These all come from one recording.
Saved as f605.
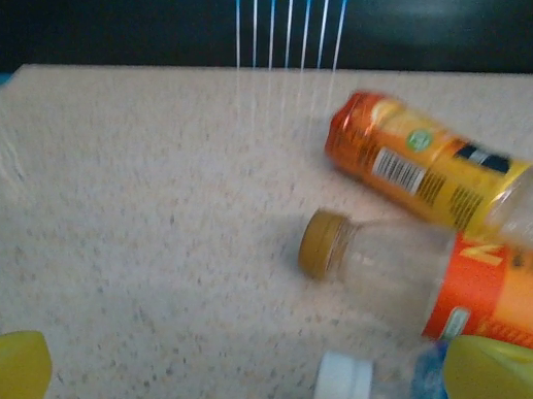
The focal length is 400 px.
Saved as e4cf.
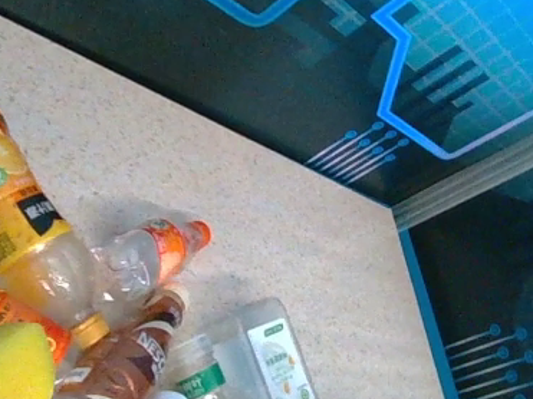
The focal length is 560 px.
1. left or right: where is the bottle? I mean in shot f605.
right
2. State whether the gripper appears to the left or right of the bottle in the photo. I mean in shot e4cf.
right
